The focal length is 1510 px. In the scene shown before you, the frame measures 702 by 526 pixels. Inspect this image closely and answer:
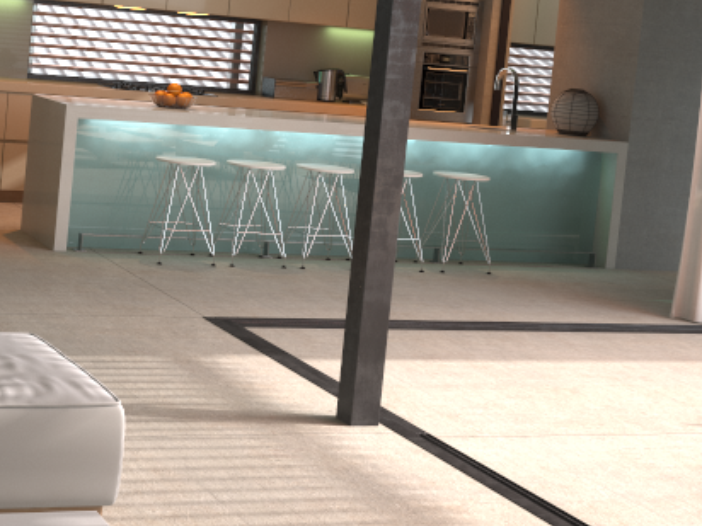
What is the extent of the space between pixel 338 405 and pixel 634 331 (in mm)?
3154

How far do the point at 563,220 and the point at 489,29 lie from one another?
2221 mm

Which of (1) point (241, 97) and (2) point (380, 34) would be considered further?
(1) point (241, 97)

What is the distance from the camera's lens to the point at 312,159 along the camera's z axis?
32.6 ft

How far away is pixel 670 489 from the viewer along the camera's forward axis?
5.62 metres

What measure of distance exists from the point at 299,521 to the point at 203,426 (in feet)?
3.32

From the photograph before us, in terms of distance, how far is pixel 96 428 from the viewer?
13.8 feet

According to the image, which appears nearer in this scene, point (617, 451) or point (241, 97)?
point (617, 451)

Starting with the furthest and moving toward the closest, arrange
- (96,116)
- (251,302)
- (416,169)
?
1. (416,169)
2. (96,116)
3. (251,302)

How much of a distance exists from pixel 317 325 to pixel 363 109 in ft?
15.3

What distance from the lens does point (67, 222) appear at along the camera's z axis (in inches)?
357

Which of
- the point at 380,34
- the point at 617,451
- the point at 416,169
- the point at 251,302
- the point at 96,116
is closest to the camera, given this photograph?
the point at 380,34

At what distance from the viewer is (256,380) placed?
640cm

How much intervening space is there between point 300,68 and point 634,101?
2.98m

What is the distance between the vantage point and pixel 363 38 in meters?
12.7

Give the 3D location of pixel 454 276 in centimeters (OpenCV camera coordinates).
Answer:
(65, 8, 982)

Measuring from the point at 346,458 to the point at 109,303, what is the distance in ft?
8.48

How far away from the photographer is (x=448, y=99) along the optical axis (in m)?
12.5

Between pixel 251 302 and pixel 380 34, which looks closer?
pixel 380 34

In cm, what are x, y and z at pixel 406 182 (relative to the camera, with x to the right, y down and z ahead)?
(35, -52, 984)

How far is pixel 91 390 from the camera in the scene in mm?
4293

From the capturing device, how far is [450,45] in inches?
489

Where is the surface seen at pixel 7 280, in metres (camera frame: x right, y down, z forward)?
(-1.83, 0.10, 7.97)
